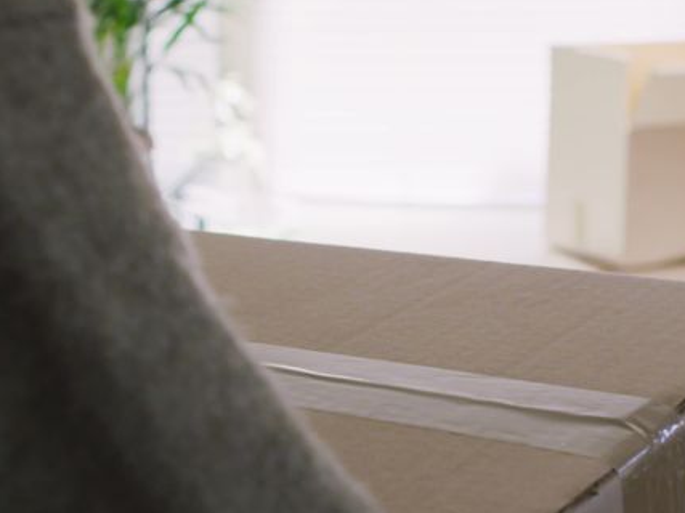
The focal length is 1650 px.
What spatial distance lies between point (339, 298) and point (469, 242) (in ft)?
12.6

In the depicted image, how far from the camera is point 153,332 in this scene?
1.24 feet

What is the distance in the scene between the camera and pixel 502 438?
0.67 meters

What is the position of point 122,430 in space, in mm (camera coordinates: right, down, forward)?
(-49, 39, 370)

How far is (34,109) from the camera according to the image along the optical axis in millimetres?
371

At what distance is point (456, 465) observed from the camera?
2.11ft

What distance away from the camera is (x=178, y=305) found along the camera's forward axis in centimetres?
39

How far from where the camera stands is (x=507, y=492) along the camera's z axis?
2.00 feet

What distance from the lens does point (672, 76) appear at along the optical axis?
2.72m

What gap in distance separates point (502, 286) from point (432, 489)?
279 mm

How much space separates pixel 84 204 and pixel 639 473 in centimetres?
34

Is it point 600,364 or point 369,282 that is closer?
point 600,364

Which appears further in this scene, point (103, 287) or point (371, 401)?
point (371, 401)

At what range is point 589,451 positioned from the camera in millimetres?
649

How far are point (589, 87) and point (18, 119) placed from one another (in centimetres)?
255

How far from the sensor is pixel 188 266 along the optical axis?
1.32 ft

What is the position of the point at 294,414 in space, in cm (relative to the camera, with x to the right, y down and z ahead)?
(-1, 4, 42)

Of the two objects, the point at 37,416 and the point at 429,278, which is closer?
the point at 37,416

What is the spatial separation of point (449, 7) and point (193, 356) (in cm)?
449

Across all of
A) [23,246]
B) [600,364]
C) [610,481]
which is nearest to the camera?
[23,246]

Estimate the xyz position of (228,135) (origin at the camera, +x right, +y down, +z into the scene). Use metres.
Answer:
(-0.30, -0.32, 4.41)

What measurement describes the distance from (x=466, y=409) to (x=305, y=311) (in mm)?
174

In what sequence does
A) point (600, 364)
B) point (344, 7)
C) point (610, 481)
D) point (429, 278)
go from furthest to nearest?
point (344, 7) → point (429, 278) → point (600, 364) → point (610, 481)
